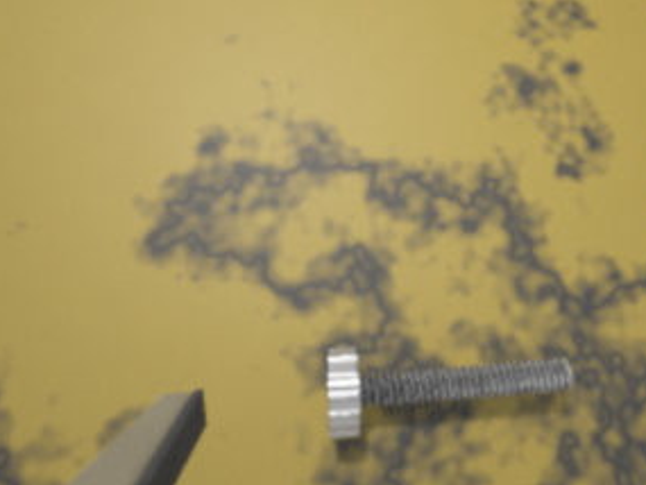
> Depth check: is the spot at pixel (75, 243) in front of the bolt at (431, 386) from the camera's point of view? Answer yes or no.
no
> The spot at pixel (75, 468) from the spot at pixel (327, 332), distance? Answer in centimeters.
That's roughly 6.1 centimeters.
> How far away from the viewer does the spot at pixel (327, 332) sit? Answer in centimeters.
Depth: 15.6 centimeters.
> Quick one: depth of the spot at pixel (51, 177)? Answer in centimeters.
The camera is 16.5 centimeters from the spot at pixel (51, 177).
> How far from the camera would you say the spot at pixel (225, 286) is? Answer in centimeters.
Roughly 15.9 centimeters from the viewpoint.
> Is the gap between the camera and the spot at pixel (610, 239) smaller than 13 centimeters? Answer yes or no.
no
